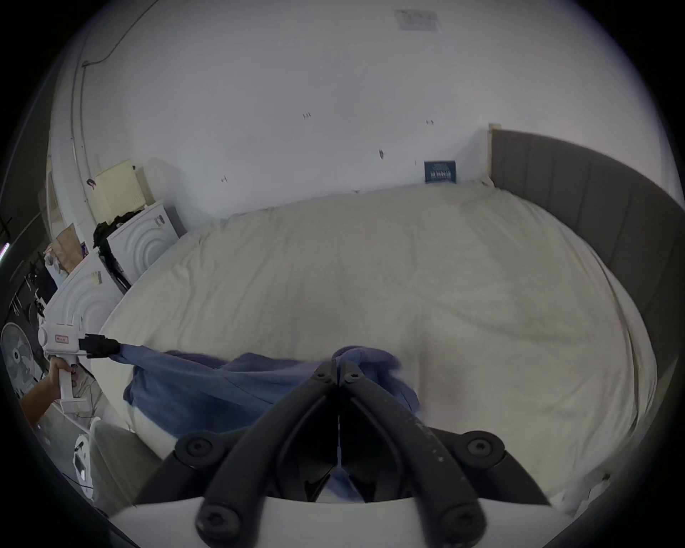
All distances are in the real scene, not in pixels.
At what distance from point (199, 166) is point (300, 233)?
1.074 m

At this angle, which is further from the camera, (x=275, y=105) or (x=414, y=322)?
(x=275, y=105)

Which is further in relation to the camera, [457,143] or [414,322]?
[457,143]

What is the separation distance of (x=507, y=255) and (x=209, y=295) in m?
0.758

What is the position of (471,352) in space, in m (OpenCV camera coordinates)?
(0.187, 0.112, 0.242)

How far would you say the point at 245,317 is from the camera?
1.300ft

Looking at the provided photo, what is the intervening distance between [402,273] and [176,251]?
1.178 meters

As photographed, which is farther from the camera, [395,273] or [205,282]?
[205,282]

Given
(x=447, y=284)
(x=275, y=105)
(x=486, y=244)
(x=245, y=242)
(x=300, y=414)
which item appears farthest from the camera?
(x=275, y=105)

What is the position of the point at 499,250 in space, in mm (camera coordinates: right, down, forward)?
(368, -58, 382)

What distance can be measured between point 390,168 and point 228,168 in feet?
3.188

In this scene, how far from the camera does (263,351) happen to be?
325 millimetres

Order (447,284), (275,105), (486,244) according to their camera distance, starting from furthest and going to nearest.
(275,105)
(486,244)
(447,284)

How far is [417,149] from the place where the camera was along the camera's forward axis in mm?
864

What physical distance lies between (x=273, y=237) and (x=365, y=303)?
481mm

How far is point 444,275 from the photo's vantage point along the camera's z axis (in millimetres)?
369

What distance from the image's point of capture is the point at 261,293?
1.470 feet

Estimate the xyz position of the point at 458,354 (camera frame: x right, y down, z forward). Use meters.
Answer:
(0.166, 0.114, 0.247)

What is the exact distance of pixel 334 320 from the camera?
1.153ft

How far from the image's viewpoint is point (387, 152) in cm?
89.9

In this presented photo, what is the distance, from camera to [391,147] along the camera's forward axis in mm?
880

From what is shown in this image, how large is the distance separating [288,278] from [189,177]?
1.344 m

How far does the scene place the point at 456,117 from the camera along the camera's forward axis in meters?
0.711
